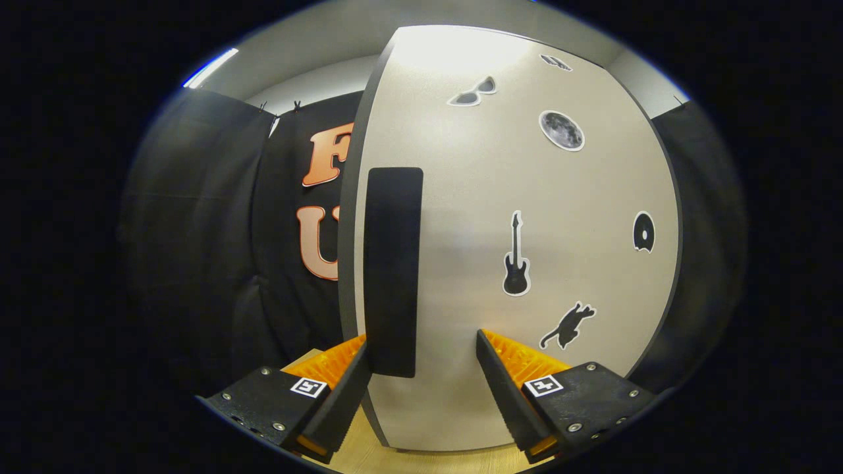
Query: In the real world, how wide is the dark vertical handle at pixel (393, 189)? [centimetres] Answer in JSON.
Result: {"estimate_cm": 3.0}
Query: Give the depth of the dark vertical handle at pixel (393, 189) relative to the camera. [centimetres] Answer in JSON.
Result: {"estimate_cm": 10.8}
